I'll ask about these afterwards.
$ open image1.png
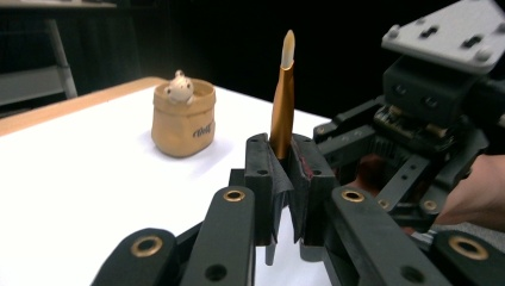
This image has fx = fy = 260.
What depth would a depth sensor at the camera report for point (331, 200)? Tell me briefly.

Roughly 0.072 meters.

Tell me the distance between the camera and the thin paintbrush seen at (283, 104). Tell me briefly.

0.097 meters, roughly.

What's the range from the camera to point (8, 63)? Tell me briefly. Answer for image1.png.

Roughly 1.288 meters from the viewpoint.

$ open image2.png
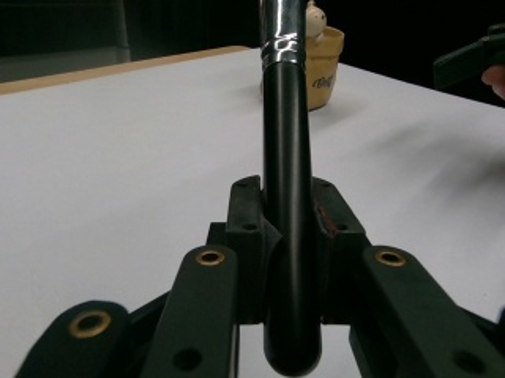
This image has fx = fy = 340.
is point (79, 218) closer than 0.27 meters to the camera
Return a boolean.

True

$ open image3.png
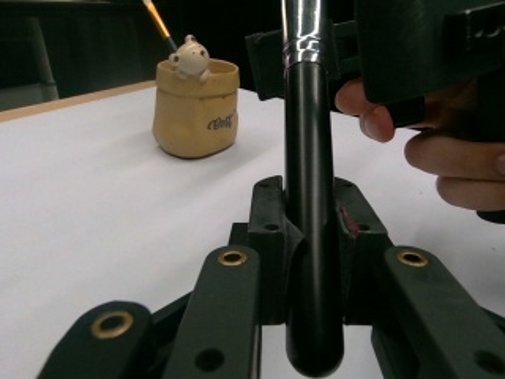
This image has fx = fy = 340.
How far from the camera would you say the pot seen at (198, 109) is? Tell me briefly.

Roughly 0.304 meters from the viewpoint.

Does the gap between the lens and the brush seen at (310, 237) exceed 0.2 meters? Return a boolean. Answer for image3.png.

False

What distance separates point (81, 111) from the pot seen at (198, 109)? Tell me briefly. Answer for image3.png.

0.204 meters or so.

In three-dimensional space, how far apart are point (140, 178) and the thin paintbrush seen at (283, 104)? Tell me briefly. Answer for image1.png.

Best guess: 0.247 meters.

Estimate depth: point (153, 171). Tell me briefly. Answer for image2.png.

I'd say 0.259 meters.

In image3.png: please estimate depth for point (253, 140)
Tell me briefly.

0.380 meters from the camera.

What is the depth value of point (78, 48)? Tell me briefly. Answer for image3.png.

Around 1.668 meters.

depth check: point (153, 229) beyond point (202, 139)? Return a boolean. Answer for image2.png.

False

